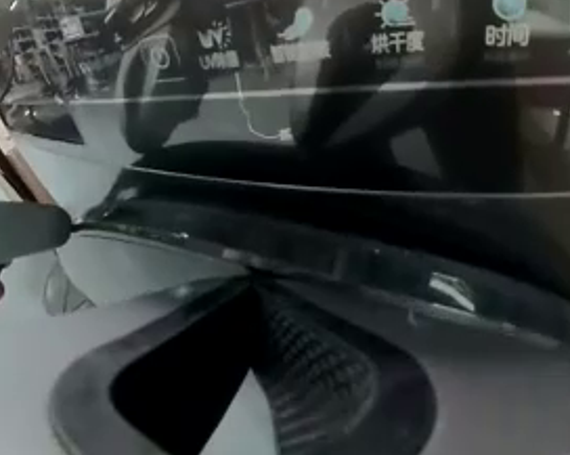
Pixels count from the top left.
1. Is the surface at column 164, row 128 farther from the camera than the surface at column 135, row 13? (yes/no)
Yes.
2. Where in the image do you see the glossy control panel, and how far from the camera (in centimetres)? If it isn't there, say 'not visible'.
column 415, row 17, 7.7 centimetres
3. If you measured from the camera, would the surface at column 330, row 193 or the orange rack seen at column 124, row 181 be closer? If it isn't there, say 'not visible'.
not visible
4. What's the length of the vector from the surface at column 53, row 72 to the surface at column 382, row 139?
They're about 18.1 centimetres apart.
